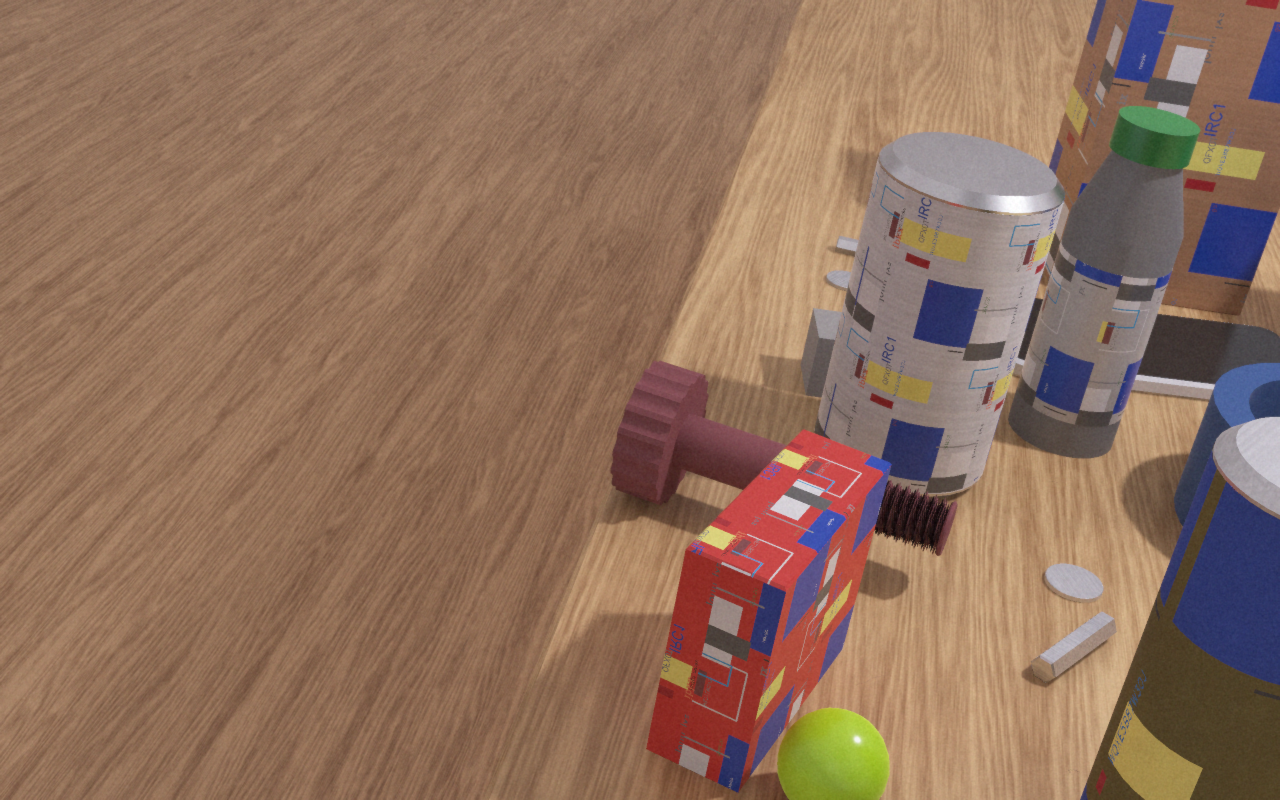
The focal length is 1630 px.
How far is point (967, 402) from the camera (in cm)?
58.1
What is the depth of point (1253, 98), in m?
0.746
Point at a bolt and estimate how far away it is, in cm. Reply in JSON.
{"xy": [730, 455], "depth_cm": 55.4}
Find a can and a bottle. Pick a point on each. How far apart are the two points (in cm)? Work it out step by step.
Can: at (938, 305), depth ≈ 56.1 cm
Bottle: at (1106, 288), depth ≈ 61.4 cm
Gap in the image plane ≈ 7.4 cm
Depth gap = 61.4 − 56.1 = 5.3 cm
Total distance = √(gap in the image plane² + depth gap²) = √(7.4² + 5.3²) = 9.1 cm
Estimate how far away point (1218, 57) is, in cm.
73.7
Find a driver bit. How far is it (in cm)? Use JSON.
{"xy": [1073, 647], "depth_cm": 52.3}
